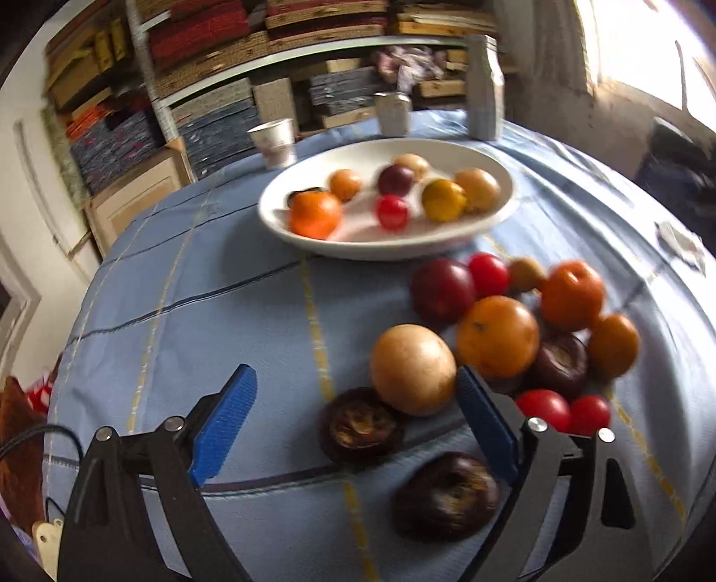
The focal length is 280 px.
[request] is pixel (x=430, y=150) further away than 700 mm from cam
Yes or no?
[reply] no
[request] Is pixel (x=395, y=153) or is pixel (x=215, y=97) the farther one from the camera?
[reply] pixel (x=215, y=97)
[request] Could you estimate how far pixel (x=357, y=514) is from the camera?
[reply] approx. 99 mm
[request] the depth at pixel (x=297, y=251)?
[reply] approx. 244 mm
